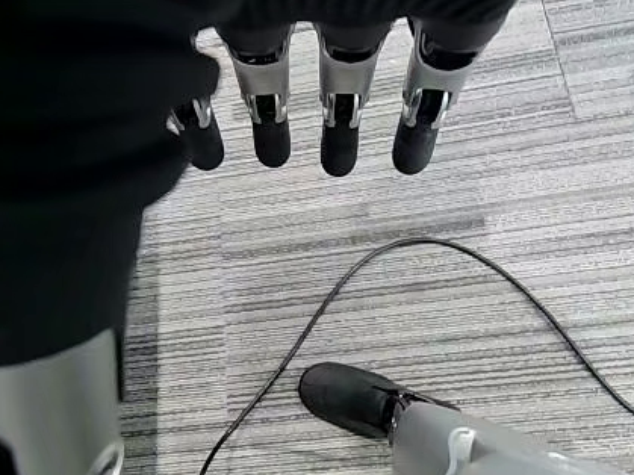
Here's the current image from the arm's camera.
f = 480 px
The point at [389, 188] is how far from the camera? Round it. 60 centimetres
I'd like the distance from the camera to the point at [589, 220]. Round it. 56 centimetres
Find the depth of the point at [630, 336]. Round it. 52 centimetres
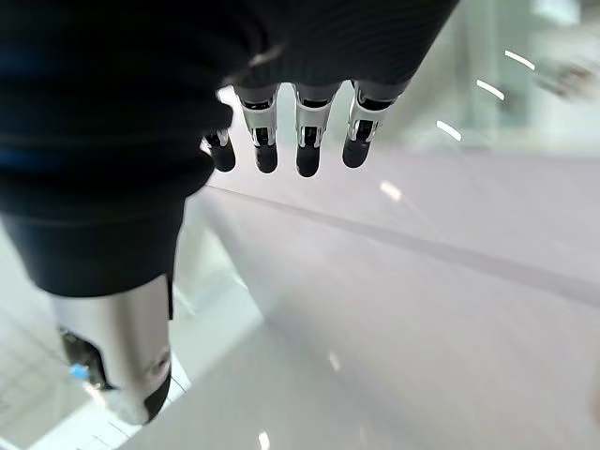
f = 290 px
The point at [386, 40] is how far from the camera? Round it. 9 centimetres
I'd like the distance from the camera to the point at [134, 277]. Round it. 9 centimetres
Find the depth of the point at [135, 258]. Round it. 7 centimetres
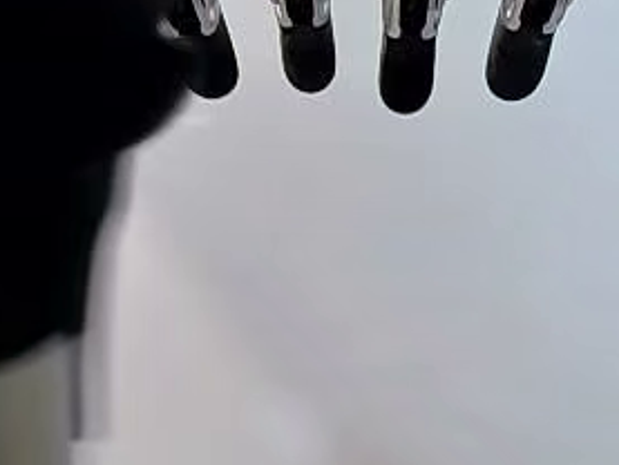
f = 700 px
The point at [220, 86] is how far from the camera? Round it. 20 centimetres
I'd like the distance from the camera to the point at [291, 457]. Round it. 108 centimetres
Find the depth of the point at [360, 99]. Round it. 114 centimetres
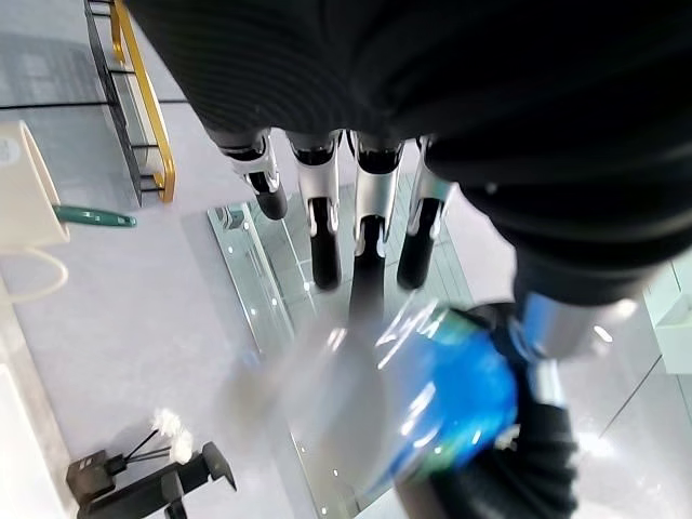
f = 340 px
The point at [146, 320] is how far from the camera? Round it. 53 centimetres
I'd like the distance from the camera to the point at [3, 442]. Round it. 35 centimetres
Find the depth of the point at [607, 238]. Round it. 6 centimetres
